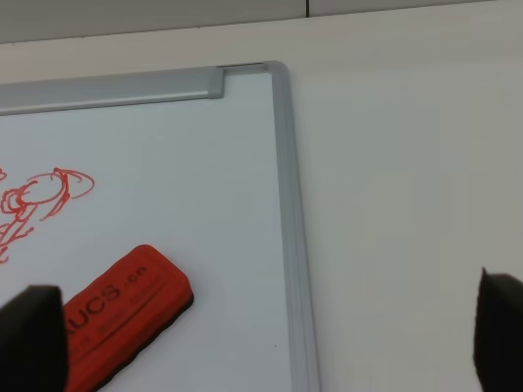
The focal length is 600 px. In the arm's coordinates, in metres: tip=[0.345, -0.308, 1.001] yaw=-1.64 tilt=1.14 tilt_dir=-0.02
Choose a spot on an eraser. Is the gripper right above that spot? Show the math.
Eraser: at (113, 314)
Going straight down, the gripper lands: below the image
Offset right in the image: about -0.116 m
Offset up in the image: about 0.139 m
Image right, in the arm's axes = (cos(yaw), sin(yaw)) = (cos(-1.64), sin(-1.64)) = (-0.069, -0.998)
Image up, in the arm's axes = (-sin(yaw), cos(yaw)) = (0.998, -0.069)
Move = offset right * image right + offset up * image up = -0.116 * (-0.069, -0.998) + 0.139 * (0.998, -0.069) = (0.147, 0.106) m
Goal = tip + move = (0.345, -0.308) + (0.147, 0.106) = (0.492, -0.202) m
Length of the move = sqrt(0.147^2 + 0.106^2) = 0.181 m
Lined up (within 0.02 m)? 0.181 >= 0.02, so no
